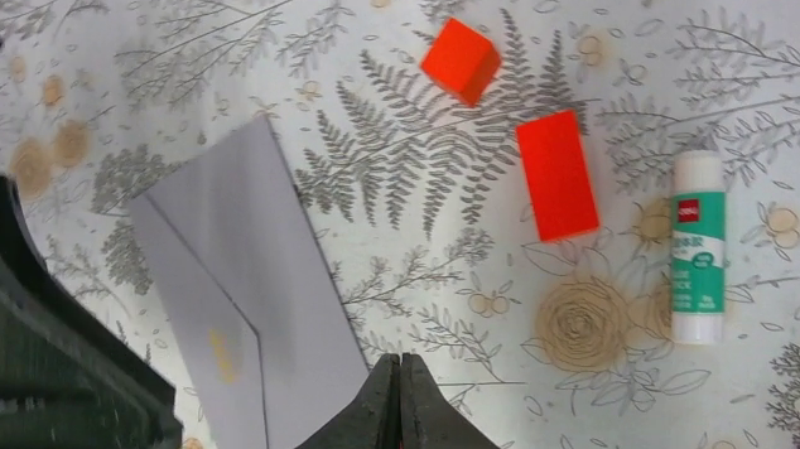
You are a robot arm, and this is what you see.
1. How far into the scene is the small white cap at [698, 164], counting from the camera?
about 21.3 centimeters
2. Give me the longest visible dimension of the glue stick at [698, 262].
about 7.6 centimeters
